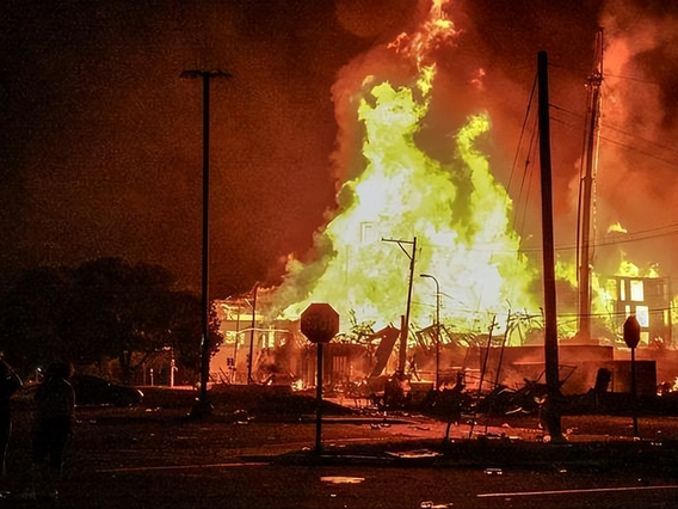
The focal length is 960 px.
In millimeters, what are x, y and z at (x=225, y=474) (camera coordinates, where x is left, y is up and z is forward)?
(1774, -3427, 14958)

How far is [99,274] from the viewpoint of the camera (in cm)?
5957

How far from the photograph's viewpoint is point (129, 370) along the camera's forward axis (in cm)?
6081

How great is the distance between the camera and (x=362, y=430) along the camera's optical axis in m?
27.4

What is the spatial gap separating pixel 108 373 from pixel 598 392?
1311 inches

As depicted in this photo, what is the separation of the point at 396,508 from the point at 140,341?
4897 centimetres

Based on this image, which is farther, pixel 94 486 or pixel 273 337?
pixel 273 337

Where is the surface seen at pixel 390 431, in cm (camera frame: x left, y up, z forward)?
(-146, -498, 2701)

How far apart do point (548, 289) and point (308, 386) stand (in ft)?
148

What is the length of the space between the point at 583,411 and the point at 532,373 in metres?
17.3

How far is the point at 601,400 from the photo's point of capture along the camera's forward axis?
1641 inches

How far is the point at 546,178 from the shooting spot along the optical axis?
930 inches

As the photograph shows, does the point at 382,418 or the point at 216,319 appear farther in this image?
the point at 216,319

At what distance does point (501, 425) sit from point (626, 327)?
800cm

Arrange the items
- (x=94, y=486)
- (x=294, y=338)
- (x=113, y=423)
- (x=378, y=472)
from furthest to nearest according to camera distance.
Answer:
(x=294, y=338)
(x=113, y=423)
(x=378, y=472)
(x=94, y=486)

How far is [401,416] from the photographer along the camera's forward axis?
36.6m

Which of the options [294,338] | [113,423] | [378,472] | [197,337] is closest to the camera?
[378,472]

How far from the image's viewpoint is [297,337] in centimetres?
7382

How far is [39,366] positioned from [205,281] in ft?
97.2

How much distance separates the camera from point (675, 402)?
42307 mm

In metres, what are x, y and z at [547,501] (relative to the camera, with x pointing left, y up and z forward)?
(-2.64, -3.12, 12.17)

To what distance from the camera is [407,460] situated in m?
16.9
